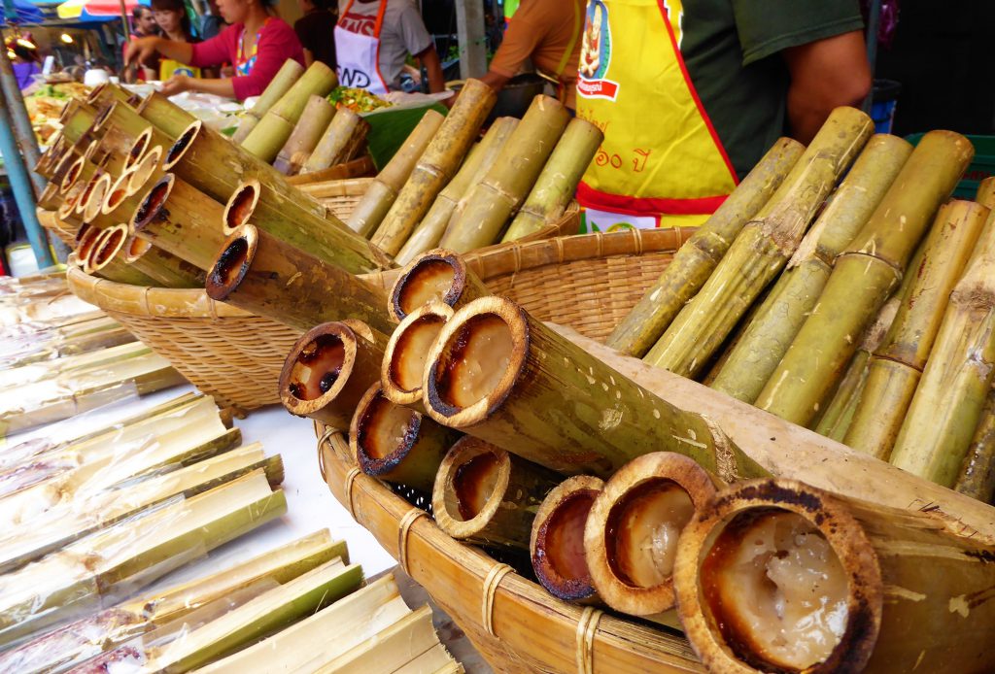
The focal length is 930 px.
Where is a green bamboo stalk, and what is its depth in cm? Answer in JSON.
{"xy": [866, 279], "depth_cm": 67.7}
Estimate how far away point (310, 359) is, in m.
0.532
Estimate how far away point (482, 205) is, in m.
1.022
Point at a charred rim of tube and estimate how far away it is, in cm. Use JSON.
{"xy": [456, 353], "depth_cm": 40.6}
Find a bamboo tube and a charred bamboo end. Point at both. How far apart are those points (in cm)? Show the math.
Bamboo tube: at (556, 398), depth ≈ 39.3 cm
Charred bamboo end: at (641, 531), depth ≈ 37.7 cm
Gap in the image plane ≈ 6.2 cm
Depth gap = 39.3 - 37.7 = 1.6 cm
Distance = sqrt(gap in the image plane^2 + depth gap^2) = sqrt(6.2^2 + 1.6^2) = 6.4 cm
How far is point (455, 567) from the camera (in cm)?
44.8
